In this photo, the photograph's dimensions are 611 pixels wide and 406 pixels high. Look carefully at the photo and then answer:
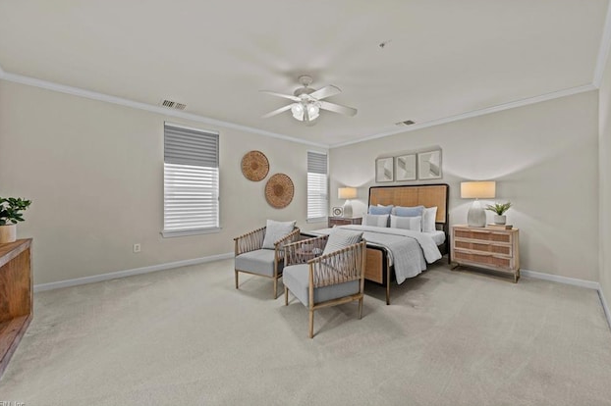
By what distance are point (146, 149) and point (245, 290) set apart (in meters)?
2.73

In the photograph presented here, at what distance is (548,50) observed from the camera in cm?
262

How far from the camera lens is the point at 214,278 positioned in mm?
3977

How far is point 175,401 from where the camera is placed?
5.32 ft

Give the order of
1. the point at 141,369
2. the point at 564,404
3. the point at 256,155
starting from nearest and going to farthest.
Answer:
the point at 564,404 < the point at 141,369 < the point at 256,155

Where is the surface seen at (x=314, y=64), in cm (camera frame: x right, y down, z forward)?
(10, -149, 282)

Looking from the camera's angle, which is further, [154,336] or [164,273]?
[164,273]

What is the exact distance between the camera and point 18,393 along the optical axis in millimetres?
1668

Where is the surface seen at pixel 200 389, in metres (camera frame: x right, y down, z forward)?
(-0.68, 1.21, 1.72)

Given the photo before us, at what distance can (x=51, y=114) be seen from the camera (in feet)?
11.2

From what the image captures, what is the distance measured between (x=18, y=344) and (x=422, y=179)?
5836 millimetres

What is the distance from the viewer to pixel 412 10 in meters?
2.06

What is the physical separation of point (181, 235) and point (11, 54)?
2916mm

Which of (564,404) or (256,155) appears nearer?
(564,404)

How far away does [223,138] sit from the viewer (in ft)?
16.5

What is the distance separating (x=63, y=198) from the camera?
3.50 meters

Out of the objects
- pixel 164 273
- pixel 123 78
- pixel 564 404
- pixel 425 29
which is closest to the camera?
pixel 564 404

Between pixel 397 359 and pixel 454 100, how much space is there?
3664mm

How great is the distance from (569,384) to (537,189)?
10.1 feet

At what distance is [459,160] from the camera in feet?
15.6

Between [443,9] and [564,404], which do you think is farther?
[443,9]

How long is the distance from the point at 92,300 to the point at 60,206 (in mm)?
1366

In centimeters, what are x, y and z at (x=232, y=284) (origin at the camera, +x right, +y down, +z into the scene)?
(-102, 114, 369)
